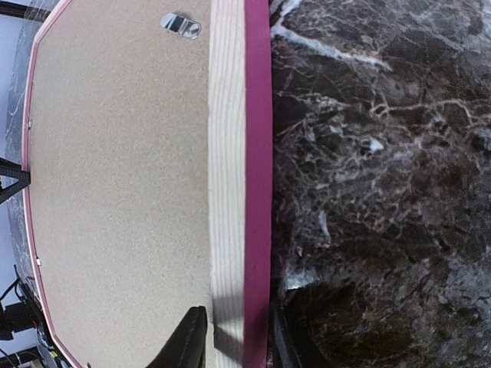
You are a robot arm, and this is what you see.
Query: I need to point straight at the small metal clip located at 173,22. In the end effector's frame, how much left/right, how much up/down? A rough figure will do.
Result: 3 centimetres to the left; 11 centimetres up.
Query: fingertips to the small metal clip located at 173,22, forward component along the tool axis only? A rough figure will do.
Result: About 7 centimetres.
